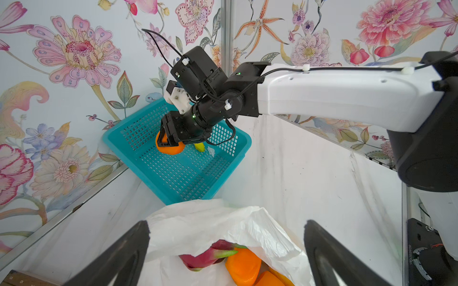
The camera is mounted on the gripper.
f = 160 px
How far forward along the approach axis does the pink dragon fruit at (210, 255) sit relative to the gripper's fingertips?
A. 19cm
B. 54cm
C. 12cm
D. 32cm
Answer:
C. 12cm
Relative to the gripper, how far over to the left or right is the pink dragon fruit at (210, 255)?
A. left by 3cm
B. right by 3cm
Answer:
A. left by 3cm
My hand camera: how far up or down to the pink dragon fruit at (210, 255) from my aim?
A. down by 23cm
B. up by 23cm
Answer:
A. down by 23cm
